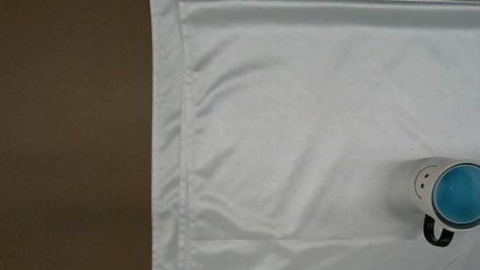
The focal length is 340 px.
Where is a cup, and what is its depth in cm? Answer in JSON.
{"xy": [454, 191], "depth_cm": 43.6}
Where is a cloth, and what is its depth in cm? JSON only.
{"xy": [300, 103], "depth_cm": 50.0}
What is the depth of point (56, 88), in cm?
49.9
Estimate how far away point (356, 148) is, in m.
0.509
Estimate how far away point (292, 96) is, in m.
0.499
